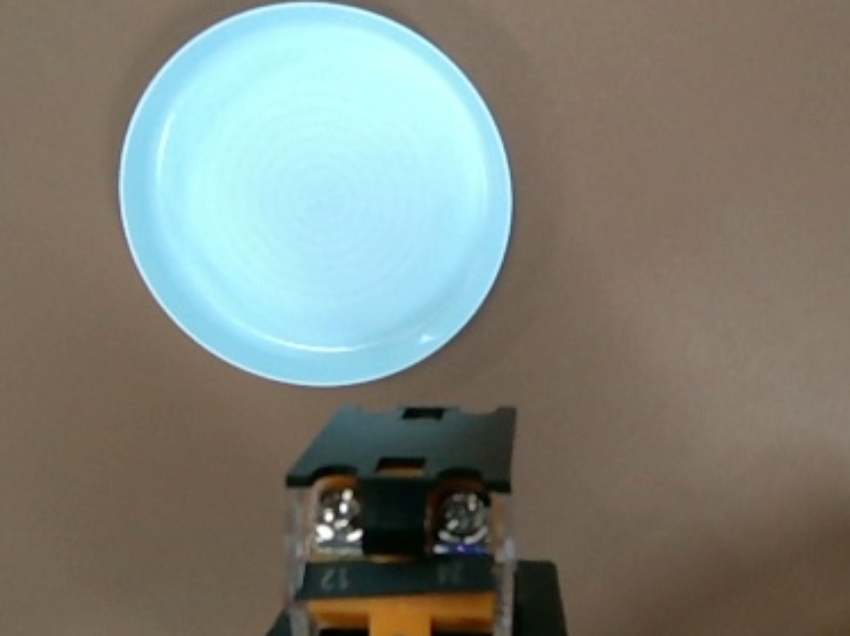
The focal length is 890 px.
The blue plate measures one hundred eighty-six millimetres across.
The distance of the switch @ (x=402, y=555) from the blue plate @ (x=320, y=192) is about three hundred thirty-nine millimetres.
In the comparison between the switch and the blue plate, the closer to the camera is the switch.
